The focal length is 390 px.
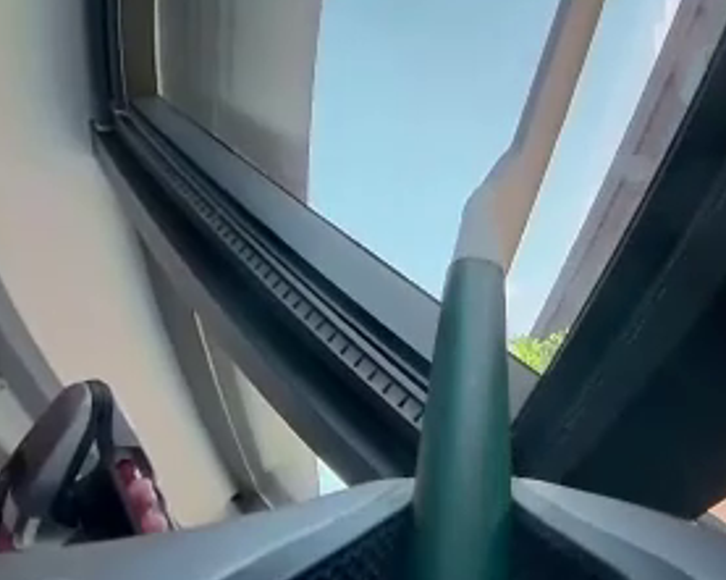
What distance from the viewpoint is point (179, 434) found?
124.3 cm

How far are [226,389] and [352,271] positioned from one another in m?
1.009

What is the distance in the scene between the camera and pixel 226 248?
367 mm

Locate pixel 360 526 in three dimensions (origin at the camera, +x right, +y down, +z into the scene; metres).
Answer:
(-0.003, 0.052, 0.082)

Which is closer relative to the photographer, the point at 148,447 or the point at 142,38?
the point at 142,38

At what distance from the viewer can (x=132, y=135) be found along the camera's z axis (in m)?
0.551

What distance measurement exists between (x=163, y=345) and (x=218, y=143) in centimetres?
71.8

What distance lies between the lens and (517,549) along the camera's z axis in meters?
0.083

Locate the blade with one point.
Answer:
[546, 64]

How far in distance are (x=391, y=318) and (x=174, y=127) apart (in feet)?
1.476

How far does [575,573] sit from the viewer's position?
2.46 inches

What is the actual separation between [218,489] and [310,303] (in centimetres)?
159.2

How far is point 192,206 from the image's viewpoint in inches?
16.26

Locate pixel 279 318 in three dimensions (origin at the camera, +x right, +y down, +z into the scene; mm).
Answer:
(-67, 23, 326)

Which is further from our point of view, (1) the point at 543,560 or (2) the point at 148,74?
(2) the point at 148,74

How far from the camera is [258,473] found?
1.623 metres

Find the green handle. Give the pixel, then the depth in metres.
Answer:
[465,447], 0.098 metres

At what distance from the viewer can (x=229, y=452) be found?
1481mm

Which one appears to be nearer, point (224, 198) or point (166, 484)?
point (224, 198)
